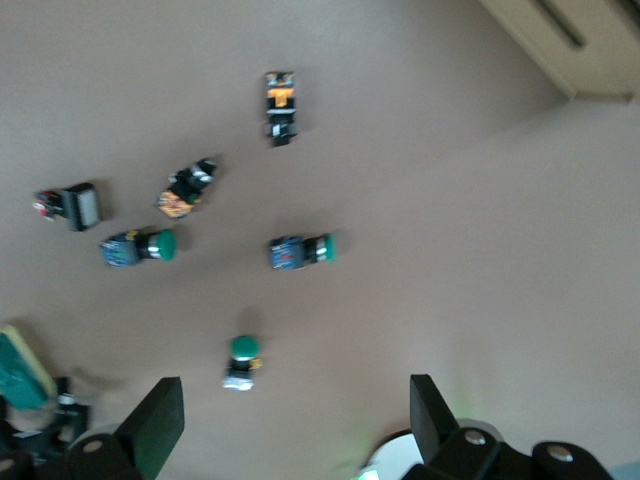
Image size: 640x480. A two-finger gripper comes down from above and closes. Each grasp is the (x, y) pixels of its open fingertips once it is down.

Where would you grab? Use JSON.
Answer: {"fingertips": [[79, 176], [92, 231]]}

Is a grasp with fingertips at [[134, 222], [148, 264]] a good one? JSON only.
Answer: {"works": true}

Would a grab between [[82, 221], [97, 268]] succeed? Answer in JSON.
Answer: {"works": false, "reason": "misses"}

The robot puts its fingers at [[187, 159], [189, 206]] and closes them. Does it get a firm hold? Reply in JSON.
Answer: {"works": false, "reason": "finger_hits_object"}

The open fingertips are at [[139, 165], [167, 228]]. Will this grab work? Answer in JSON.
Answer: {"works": false, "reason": "slips"}

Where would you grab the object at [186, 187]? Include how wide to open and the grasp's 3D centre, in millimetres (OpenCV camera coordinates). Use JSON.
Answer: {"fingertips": [[165, 169], [210, 197]], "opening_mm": 59, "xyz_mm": [-156, -68, 451]}

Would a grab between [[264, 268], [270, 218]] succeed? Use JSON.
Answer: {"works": false, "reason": "slips"}

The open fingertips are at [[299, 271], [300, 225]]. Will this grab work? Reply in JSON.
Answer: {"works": true}

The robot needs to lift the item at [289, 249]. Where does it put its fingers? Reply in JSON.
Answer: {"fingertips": [[267, 252], [337, 240]]}

